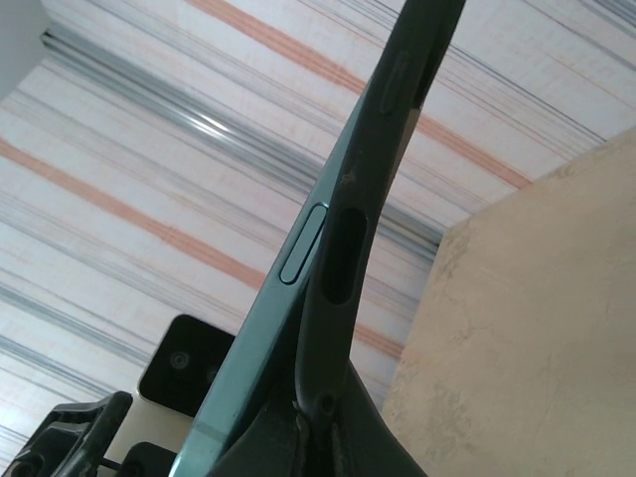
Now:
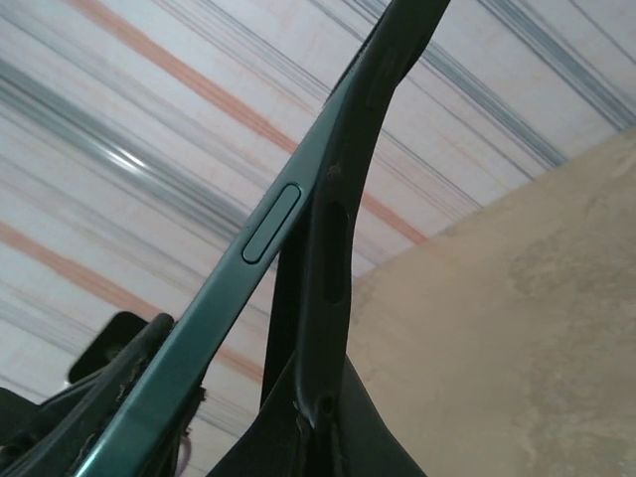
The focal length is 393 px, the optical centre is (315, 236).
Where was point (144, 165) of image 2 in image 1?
[226, 129]
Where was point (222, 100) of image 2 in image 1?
[294, 51]
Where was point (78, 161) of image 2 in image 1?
[166, 131]
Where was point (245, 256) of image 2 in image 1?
moved
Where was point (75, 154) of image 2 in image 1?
[162, 125]
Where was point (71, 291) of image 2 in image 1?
[174, 255]
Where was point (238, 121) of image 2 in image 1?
[312, 72]
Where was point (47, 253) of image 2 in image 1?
[150, 222]
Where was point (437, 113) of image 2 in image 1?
[548, 31]
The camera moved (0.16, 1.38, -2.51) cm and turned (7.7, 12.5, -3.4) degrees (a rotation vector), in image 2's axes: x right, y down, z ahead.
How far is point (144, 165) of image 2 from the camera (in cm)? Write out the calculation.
Same point in image 1: (226, 129)
Lens distortion: small
Corrected for the turn = (226, 129) rotated by (-7.7, -12.5, 3.4) degrees = (139, 171)
Shift in y = 171 - 165 = 6 px, too small to triangulate
Depth by eye ≈ 83.1 cm
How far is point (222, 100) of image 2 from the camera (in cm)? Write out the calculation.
Same point in image 1: (294, 51)
Lens distortion: small
Corrected for the turn = (294, 51) rotated by (-7.7, -12.5, 3.4) degrees = (218, 104)
Shift in x = 218 - 222 = -4 px, too small to triangulate
Depth by eye ≈ 63.6 cm
